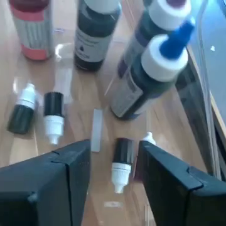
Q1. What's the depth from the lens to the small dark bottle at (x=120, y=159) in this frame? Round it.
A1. ~19 centimeters

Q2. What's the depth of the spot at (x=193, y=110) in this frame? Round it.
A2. ~23 centimeters

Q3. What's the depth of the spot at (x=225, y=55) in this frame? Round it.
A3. ~145 centimeters

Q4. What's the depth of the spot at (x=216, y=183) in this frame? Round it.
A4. ~6 centimeters

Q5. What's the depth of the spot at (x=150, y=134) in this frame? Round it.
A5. ~21 centimeters

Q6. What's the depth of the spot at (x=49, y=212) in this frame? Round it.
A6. ~4 centimeters

